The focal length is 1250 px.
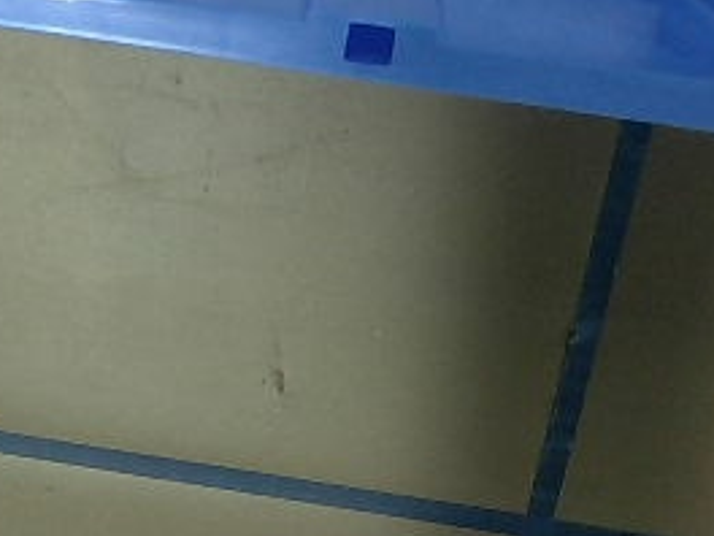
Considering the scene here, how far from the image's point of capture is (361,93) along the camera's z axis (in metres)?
0.415

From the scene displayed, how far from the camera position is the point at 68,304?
0.446 m

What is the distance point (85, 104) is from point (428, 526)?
0.203m

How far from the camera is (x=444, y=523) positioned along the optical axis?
1.581 feet

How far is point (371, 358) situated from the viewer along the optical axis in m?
0.454

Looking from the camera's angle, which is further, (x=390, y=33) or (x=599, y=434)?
(x=599, y=434)

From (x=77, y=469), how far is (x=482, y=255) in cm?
17.3

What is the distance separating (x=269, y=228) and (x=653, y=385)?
5.69 inches

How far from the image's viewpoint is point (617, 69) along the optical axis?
27.1 cm

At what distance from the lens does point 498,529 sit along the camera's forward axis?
1.582 feet

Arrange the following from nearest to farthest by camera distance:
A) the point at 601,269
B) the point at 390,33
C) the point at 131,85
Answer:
the point at 390,33, the point at 131,85, the point at 601,269

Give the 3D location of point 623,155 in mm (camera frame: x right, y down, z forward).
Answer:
(86, -37, 424)

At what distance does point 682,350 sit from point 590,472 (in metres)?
0.057

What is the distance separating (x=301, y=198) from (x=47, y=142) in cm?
9.0

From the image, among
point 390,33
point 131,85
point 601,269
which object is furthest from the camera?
point 601,269

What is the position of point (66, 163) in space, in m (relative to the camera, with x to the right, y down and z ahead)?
(-0.100, -0.036, 0.425)

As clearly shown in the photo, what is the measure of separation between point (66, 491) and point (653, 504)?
21.7cm

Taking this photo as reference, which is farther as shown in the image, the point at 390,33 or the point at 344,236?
the point at 344,236

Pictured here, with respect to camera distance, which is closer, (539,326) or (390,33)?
(390,33)

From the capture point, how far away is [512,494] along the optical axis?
47.6 cm

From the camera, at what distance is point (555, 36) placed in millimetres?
291

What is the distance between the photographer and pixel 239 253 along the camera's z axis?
0.438 metres

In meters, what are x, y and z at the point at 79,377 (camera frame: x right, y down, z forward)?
(-0.102, 0.041, 0.458)
